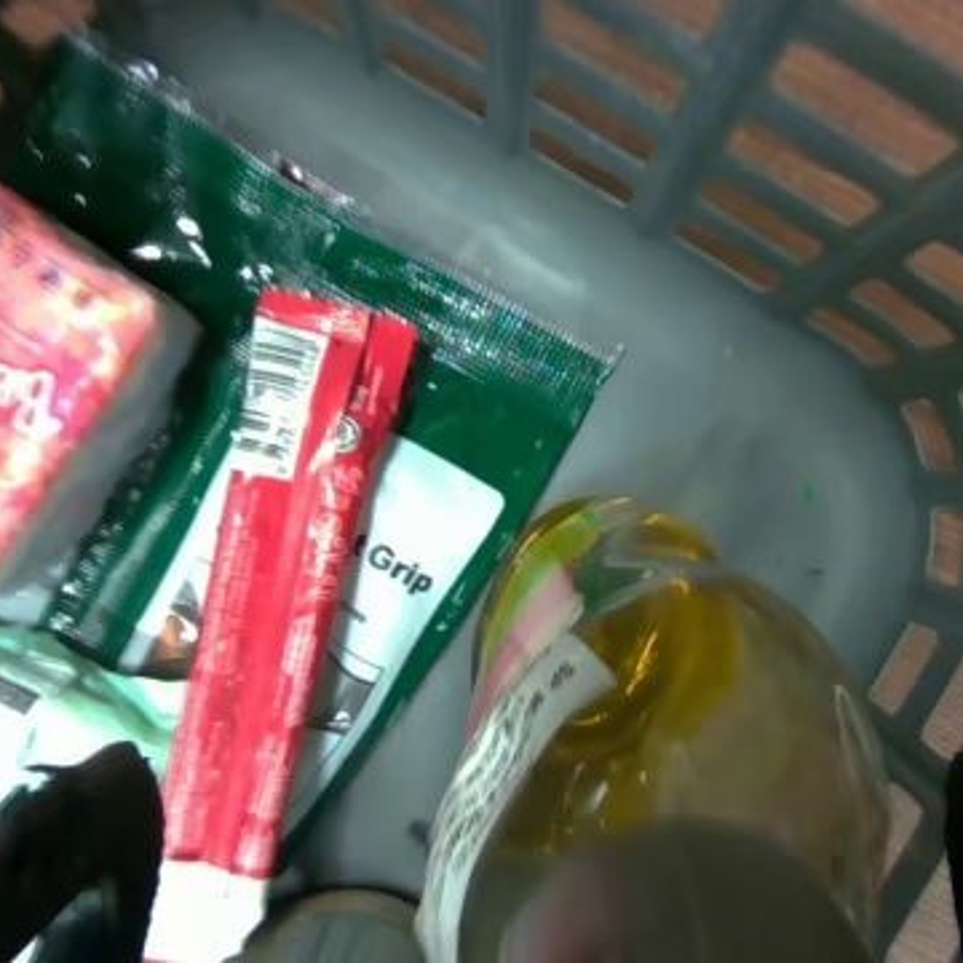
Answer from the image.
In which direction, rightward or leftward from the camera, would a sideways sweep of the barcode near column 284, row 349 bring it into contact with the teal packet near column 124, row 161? Leftward.
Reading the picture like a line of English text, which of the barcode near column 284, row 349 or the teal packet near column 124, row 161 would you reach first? The teal packet.
